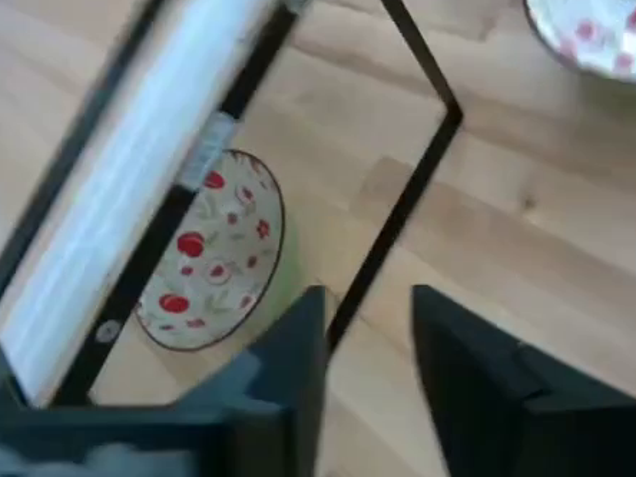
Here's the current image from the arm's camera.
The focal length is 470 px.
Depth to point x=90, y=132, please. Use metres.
0.193 m.

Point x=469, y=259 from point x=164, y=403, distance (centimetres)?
That's roughly 23.4 cm.

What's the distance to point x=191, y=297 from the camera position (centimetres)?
The depth is 33.9 cm.

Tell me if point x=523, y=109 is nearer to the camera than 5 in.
no

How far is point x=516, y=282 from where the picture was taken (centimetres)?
Depth: 23.0 cm.

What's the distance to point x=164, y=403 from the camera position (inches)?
13.2 in or so.

